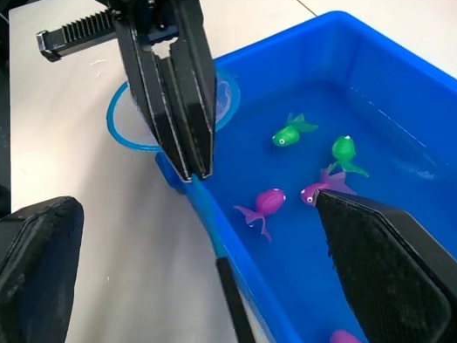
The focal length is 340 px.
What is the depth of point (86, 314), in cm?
24.6
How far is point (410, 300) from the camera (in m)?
0.062
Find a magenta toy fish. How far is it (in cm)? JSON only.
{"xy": [270, 201], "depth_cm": 24.7}
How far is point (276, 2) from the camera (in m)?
0.449
